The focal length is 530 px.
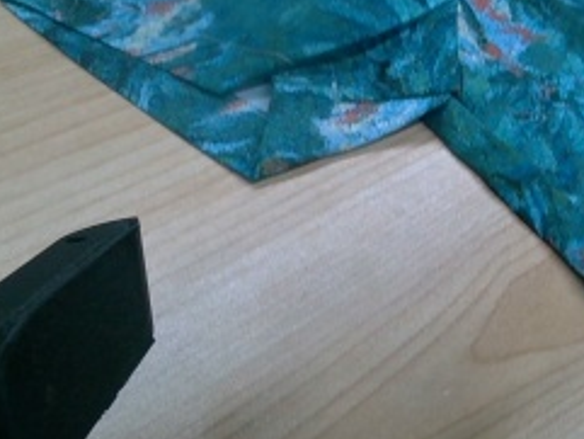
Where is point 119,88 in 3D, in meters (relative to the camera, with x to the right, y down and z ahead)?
(-0.054, -0.041, 0.172)

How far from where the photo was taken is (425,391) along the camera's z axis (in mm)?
121

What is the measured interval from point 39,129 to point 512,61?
153 millimetres

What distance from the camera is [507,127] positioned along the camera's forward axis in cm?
15.3

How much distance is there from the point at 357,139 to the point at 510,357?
74mm

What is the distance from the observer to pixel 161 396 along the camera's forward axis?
12.4 centimetres

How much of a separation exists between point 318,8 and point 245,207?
0.078 metres

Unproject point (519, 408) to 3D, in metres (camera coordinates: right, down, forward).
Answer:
(0.053, 0.044, 0.117)

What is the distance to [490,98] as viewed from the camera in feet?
0.516

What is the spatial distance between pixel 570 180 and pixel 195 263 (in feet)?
0.355

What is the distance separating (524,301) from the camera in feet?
0.427

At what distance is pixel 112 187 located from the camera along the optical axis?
0.153 meters

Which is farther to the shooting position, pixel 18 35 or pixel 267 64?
pixel 18 35

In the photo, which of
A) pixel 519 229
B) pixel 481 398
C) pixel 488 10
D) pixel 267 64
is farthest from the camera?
pixel 488 10

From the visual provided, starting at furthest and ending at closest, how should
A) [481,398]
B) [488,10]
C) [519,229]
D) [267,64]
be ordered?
[488,10] → [267,64] → [519,229] → [481,398]

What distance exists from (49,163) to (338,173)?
8.3 cm

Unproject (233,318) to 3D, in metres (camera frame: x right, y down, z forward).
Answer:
(-0.014, 0.024, 0.132)

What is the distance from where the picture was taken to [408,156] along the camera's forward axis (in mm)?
156

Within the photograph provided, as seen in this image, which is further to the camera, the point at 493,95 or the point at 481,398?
the point at 493,95

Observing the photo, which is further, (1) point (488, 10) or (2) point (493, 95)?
(1) point (488, 10)

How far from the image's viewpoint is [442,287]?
0.438 feet

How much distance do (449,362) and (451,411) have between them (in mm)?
11

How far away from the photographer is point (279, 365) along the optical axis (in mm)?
126
